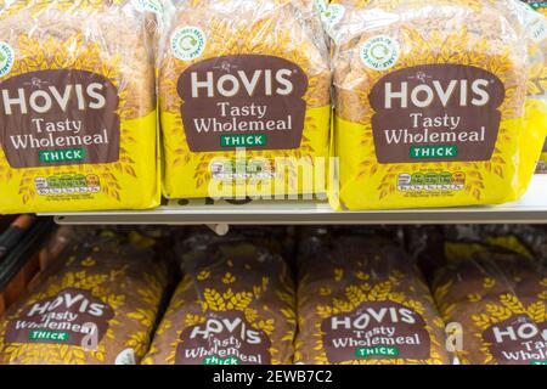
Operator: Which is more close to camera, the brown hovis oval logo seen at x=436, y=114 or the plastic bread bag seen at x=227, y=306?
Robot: brown hovis oval logo
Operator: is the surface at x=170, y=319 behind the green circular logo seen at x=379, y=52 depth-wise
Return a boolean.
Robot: True
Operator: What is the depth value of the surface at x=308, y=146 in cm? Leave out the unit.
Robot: 58.4
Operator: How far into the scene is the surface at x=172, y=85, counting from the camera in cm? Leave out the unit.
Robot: 57.1
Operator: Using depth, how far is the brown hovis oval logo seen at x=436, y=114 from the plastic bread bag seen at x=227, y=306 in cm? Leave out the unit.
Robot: 24.3
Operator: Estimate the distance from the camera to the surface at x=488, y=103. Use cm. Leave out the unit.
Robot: 56.3
